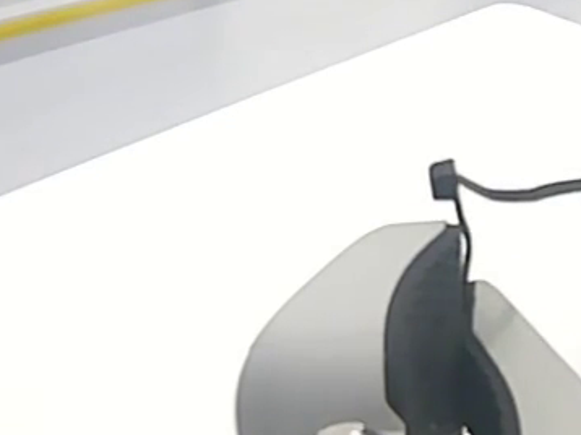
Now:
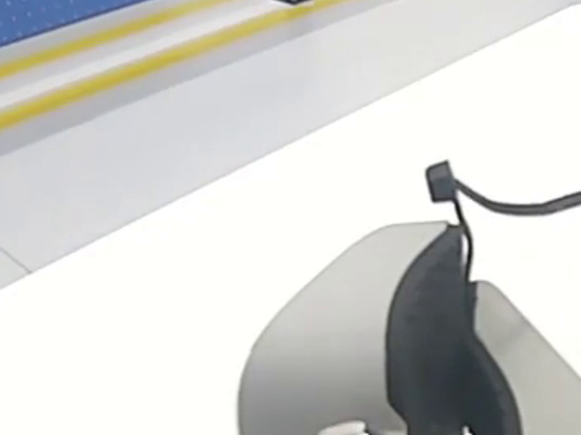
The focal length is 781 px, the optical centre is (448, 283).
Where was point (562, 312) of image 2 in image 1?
hidden
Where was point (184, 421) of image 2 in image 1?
[98, 389]
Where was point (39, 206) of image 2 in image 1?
out of view
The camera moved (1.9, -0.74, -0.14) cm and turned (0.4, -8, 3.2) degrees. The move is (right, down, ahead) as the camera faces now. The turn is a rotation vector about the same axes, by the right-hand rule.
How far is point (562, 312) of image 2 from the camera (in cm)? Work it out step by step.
In image 1: hidden, so can't triangulate
Depth ≈ 40.3 cm
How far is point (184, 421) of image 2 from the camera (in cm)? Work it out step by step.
In image 1: (98, 389)
Lens distortion: too large to triangulate
Depth ≈ 35.1 cm
